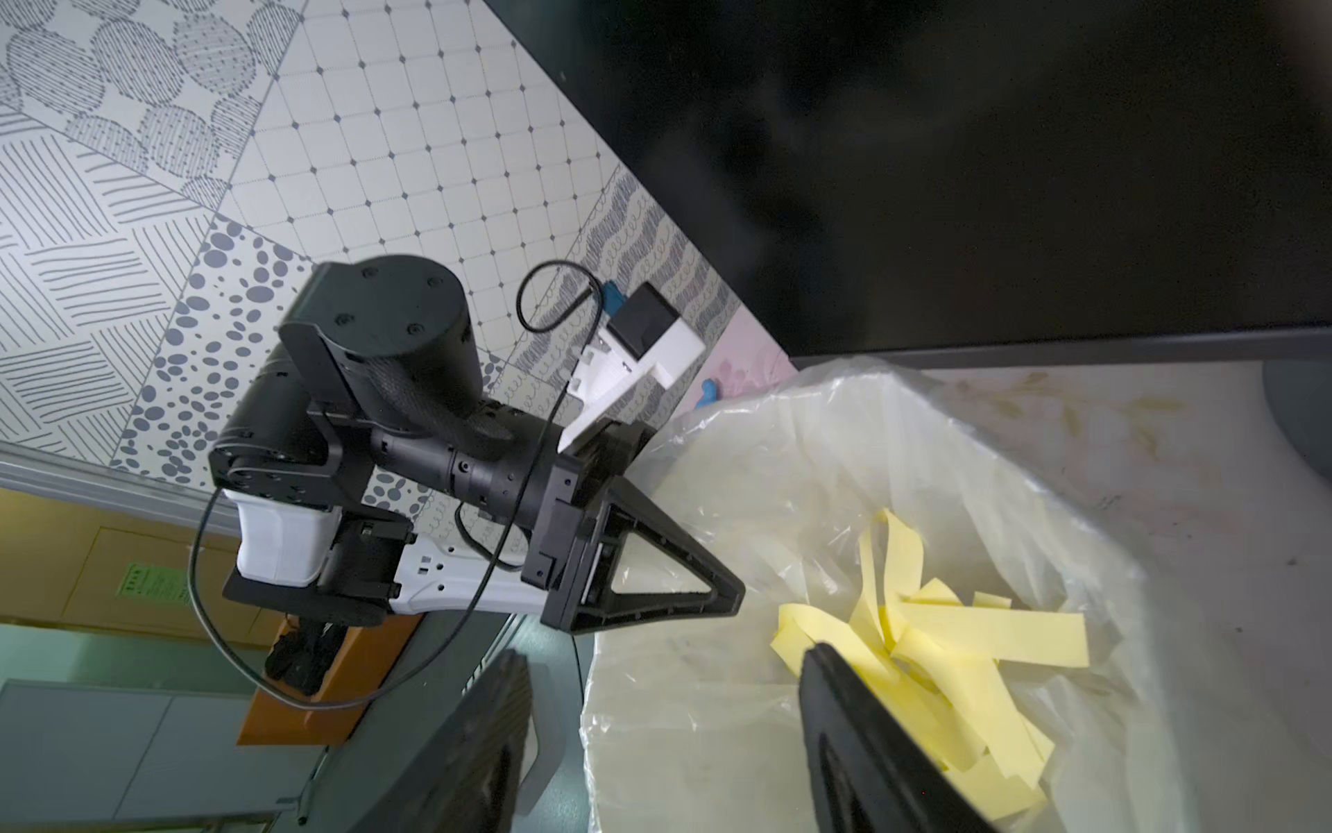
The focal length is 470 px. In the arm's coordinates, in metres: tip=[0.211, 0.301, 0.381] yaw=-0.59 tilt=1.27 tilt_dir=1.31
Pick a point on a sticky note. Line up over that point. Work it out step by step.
Sticky note: at (1038, 637)
Where the gripper would land: (980, 744)
Gap right in the picture: about 0.038 m
Gap up in the picture: about 0.031 m
Picture right, in the arm's axes = (cos(yaw), sin(yaw)) = (cos(-0.59), sin(-0.59)) = (0.831, -0.556)
Picture up, in the arm's axes = (-sin(yaw), cos(yaw)) = (0.556, 0.831)
Move = gap right * picture right + gap up * picture up = 0.038 * (0.831, -0.556) + 0.031 * (0.556, 0.831) = (0.049, 0.005) m
New position = tip + move = (0.211, 0.301) + (0.049, 0.005) = (0.260, 0.306) m
Distance to move = sqrt(0.049^2 + 0.005^2) = 0.049 m
Lined up before moving (within 0.02 m)? 0.049 >= 0.02, so no
